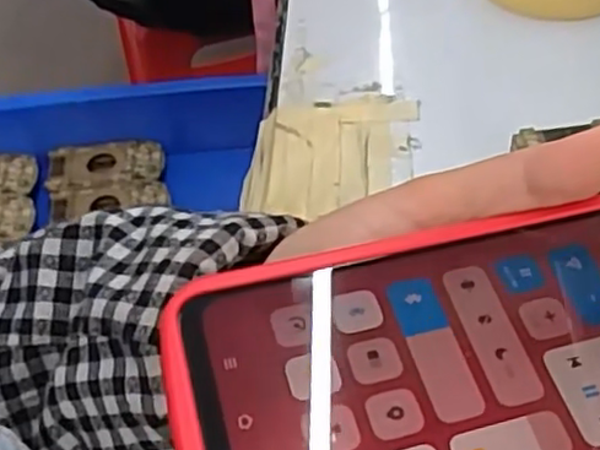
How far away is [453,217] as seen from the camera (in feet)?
0.66

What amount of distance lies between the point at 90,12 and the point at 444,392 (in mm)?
2016

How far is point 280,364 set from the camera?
0.572ft

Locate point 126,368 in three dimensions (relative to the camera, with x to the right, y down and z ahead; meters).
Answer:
(-0.045, 0.038, 0.211)

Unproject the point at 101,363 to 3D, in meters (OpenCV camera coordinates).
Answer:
(-0.053, 0.038, 0.217)

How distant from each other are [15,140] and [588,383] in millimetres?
657

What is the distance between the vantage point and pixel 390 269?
0.19 metres

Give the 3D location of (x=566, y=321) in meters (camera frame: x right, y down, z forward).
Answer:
(0.063, 0.023, 0.179)

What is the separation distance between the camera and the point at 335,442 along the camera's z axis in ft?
0.53

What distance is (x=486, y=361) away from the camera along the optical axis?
17.3cm

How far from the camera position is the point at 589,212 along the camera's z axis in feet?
0.66

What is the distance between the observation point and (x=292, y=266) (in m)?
0.19

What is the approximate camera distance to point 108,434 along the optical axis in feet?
0.73

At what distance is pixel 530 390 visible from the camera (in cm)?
16.7
